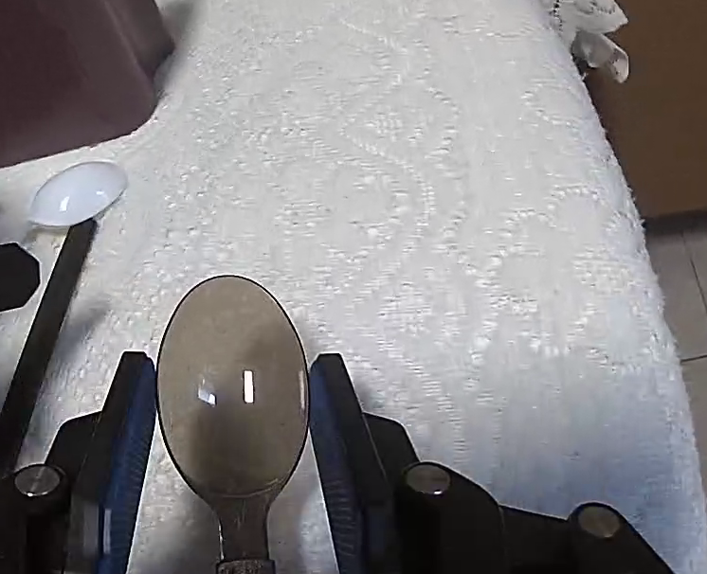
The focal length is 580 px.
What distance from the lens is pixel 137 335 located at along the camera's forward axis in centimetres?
16.9

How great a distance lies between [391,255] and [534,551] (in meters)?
0.105

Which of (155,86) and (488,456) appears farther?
(155,86)

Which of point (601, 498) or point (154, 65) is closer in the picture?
point (601, 498)

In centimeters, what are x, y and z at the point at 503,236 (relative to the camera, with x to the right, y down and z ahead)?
(4.3, -1.4, 16.4)

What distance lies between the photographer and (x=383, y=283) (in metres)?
0.164

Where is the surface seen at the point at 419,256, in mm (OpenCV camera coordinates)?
(19, -8, 166)

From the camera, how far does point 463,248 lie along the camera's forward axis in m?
0.164

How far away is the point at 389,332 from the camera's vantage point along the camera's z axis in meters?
0.155

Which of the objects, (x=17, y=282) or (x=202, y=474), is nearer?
(x=202, y=474)

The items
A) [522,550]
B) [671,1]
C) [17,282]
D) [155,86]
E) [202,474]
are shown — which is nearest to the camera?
[522,550]

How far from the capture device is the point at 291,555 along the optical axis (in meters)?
0.126

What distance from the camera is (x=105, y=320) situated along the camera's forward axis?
17.5 cm

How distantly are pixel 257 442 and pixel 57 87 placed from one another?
0.579ft

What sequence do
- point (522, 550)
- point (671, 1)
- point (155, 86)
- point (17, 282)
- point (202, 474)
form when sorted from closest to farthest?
1. point (522, 550)
2. point (202, 474)
3. point (17, 282)
4. point (155, 86)
5. point (671, 1)

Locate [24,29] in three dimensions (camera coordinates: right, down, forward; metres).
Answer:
(-0.123, -0.097, 0.180)

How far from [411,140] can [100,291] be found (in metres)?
0.117

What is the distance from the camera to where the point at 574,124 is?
182 mm

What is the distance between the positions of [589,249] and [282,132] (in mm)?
117

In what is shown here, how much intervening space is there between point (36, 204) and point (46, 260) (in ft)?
0.116

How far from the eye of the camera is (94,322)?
176 mm

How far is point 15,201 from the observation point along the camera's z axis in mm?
223

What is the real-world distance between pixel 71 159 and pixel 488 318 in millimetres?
190
